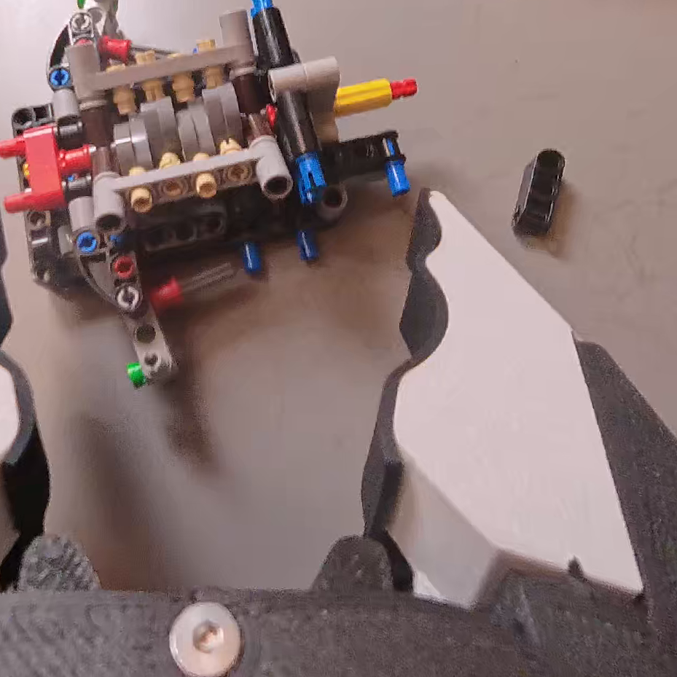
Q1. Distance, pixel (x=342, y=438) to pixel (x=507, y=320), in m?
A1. ~0.075 m

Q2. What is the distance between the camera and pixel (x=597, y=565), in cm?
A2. Roughly 7.2 cm from the viewpoint.

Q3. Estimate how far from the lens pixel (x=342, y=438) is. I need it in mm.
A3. Somewhere near 164 mm.

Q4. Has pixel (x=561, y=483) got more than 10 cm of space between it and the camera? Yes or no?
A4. no

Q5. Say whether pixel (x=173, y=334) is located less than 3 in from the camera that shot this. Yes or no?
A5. no

